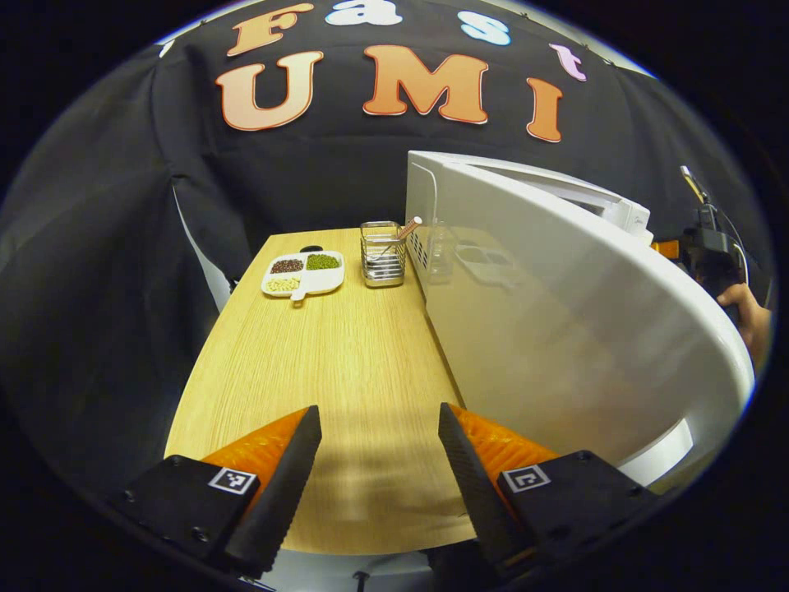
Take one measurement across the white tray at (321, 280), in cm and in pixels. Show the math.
Actual size ~ 16.8 cm
Opposite edges: (261, 281), (344, 270)
Size in pixels = sqrt((344 - 261)**2 + (281 - 270)**2) = 84 px
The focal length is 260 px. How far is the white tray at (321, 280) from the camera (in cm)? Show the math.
Depth = focal length * actual size / size in pixels = 260 * 16.8 / 84 = 52.0 cm
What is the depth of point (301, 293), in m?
0.448
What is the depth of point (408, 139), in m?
0.610
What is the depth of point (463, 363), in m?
0.272
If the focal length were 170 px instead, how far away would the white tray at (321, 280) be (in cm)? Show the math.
Depth = focal length * actual size / size in pixels = 170 * 16.8 / 84 = 34.0 cm
